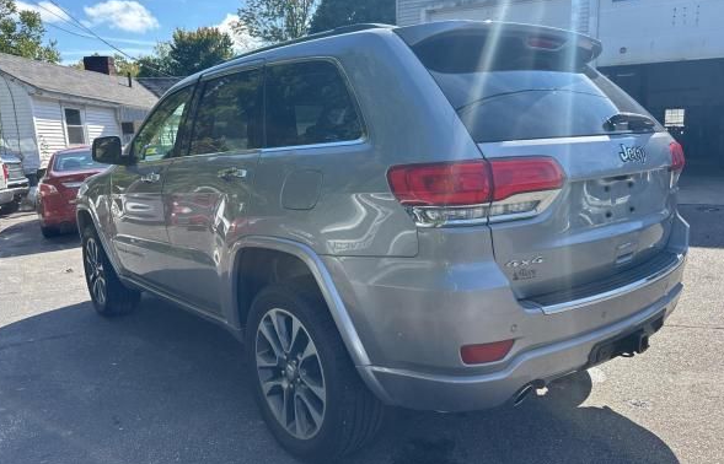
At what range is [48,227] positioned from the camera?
972 centimetres

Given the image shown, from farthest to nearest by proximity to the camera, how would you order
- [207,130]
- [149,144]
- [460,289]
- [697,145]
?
1. [697,145]
2. [149,144]
3. [207,130]
4. [460,289]

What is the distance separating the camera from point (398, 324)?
2.15m

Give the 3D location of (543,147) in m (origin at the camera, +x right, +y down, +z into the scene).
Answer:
(0.71, -0.33, 2.17)

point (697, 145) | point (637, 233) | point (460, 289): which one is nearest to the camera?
point (460, 289)

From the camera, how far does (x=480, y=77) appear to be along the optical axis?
7.86 ft

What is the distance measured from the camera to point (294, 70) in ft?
9.35

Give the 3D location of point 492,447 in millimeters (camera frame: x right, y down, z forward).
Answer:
(647, 1072, 2760)

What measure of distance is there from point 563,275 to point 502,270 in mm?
356

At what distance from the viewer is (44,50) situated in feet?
150

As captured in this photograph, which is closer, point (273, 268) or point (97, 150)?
point (273, 268)

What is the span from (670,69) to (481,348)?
67.3 feet

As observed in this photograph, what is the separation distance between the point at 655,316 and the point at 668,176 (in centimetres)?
73

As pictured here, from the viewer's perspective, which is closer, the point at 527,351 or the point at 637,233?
the point at 527,351

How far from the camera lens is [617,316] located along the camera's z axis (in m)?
2.37

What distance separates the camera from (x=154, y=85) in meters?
32.3

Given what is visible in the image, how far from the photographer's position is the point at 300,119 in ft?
8.94

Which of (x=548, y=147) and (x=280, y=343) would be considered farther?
(x=280, y=343)

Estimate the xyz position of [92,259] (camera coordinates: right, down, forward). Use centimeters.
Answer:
(-251, 26, 530)

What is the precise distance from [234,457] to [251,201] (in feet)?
4.24

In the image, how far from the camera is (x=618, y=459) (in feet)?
8.50

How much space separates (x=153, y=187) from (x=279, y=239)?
1.66m

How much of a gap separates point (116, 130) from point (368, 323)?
79.2 feet
